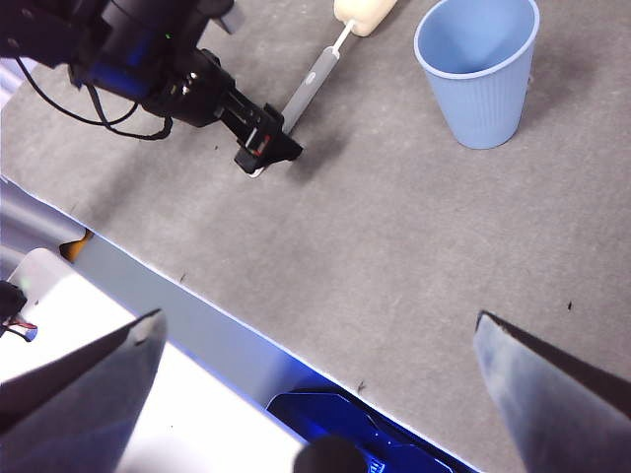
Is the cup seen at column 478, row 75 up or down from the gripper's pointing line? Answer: up
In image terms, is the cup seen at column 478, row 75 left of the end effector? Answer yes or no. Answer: no
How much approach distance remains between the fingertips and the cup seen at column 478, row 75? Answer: 19.0 centimetres
